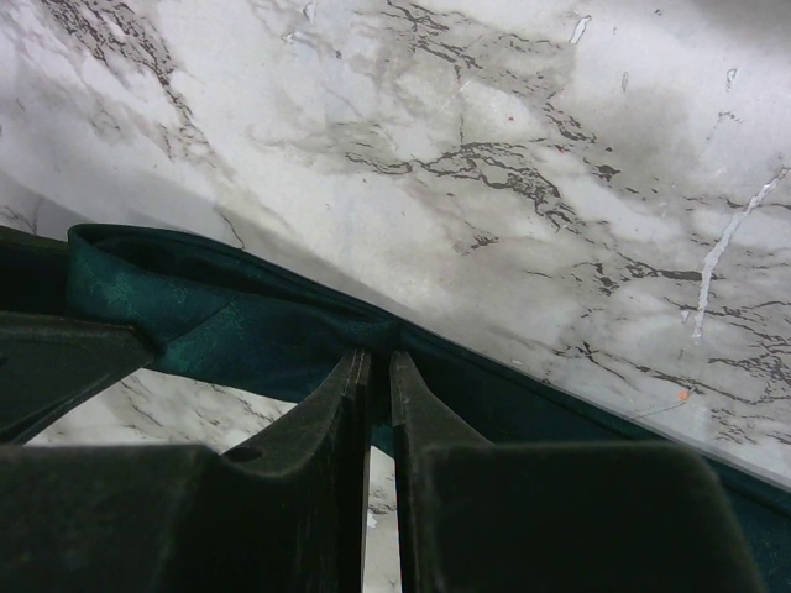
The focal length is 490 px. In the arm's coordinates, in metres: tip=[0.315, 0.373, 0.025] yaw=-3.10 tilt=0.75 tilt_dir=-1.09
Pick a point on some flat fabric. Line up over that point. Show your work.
Flat fabric: pixel (247, 334)
Where the gripper would land: (381, 362)
Offset right in the image ≈ -0.036 m
Offset up in the image ≈ 0.011 m
Image right, in the arm's axes = (cos(yaw), sin(yaw)) = (cos(-3.10), sin(-3.10)) = (-0.999, -0.042)
Image up, in the arm's axes = (-sin(yaw), cos(yaw)) = (0.042, -0.999)
Move = offset right × image right + offset up × image up = -0.036 × (-0.999, -0.042) + 0.011 × (0.042, -0.999) = (0.036, -0.009) m
Goal = tip + move = (0.315, 0.373) + (0.036, -0.009) = (0.351, 0.364) m
Distance to move = √(0.036² + (-0.009)²) = 0.037 m
Already lined up (within 0.02 m)? 0.037 ≥ 0.02, so no
